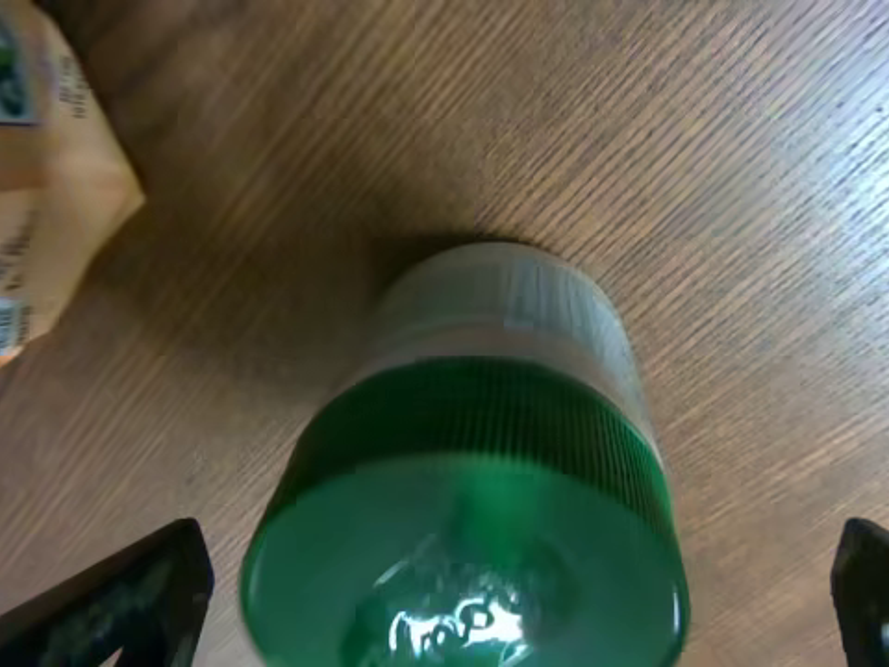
**The distance from the gripper fingertips to the tan bag at x=41, y=195 is what? Tell me briefly.**
Close to 117 mm.

**For alignment with the green-lidded jar at x=465, y=545, how should the TCP move sideways and vertically in the tool frame? Tell me briefly.**
You'd go 8 mm to the left and 13 mm up.

